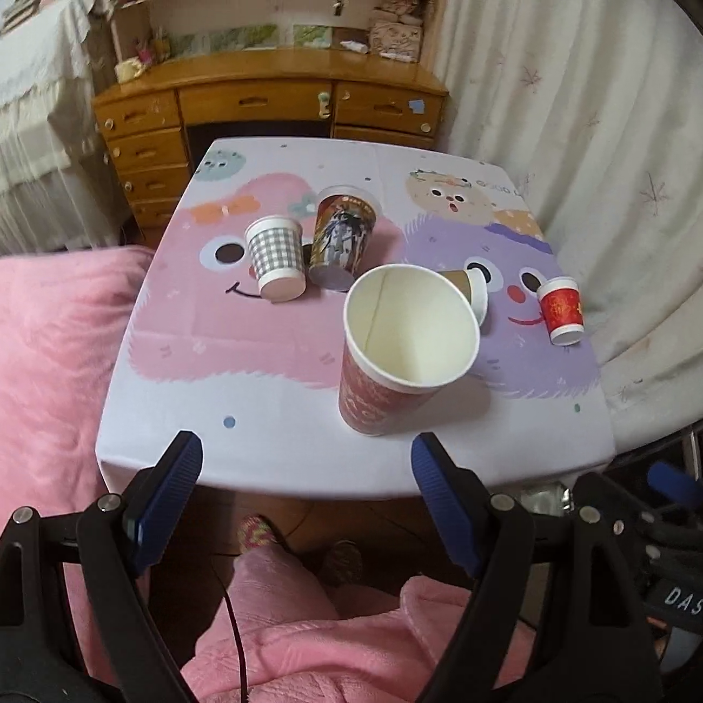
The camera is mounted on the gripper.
Going left to right through the image, is the grey checked cup at (274, 259) the first of the grey checked cup at (274, 259) and the tall dark-red paper cup at (399, 350) you would count?
Yes
With x increasing rightward in the image, would sorting the list [the tall dark-red paper cup at (399, 350), the grey checked cup at (274, 259)] by ascending x leave it unchanged?
No
If you cut the photo in half but wanted to keep the small red cup at (562, 309), which half would you throw away, left or right?
Left
